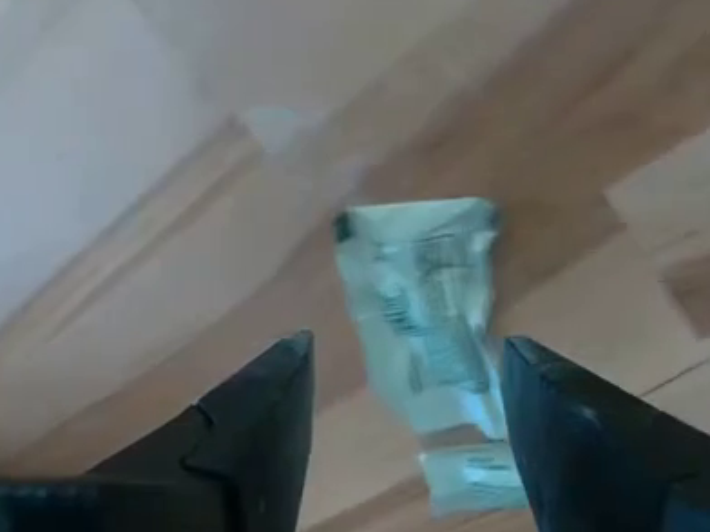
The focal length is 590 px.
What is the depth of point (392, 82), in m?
0.108
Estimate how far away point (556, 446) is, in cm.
8.3
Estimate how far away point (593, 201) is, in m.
0.115
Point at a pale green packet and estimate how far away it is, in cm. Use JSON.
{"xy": [413, 252], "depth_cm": 12.2}
